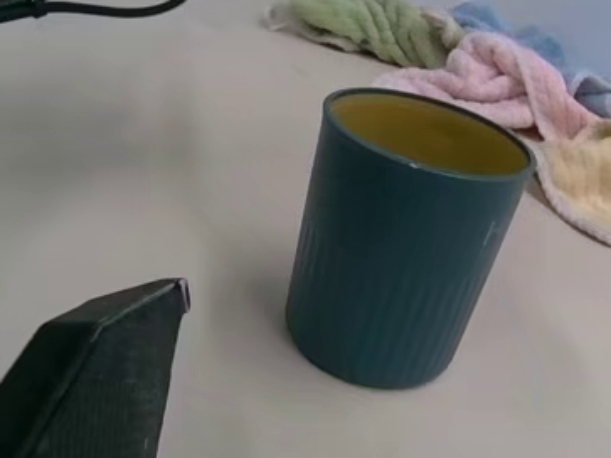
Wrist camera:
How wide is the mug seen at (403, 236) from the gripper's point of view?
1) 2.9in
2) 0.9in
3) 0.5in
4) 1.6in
1
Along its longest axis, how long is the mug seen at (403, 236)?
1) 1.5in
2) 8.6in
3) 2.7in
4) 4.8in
4
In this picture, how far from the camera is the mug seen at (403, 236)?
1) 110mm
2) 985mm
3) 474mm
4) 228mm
4
